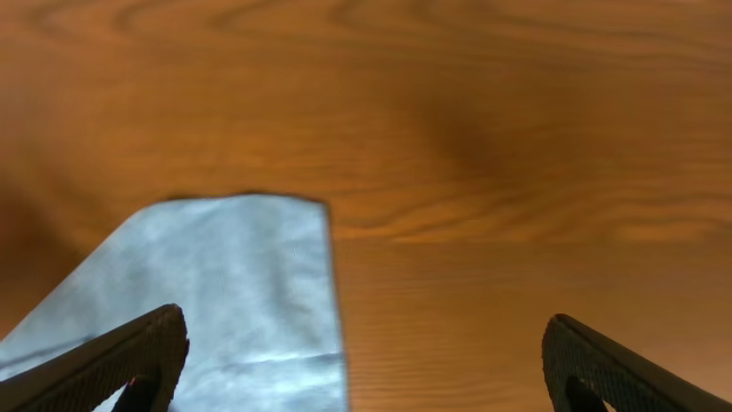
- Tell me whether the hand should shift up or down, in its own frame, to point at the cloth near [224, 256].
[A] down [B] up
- A
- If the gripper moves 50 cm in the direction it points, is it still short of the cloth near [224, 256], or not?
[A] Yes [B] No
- B
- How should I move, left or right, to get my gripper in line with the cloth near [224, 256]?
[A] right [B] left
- B
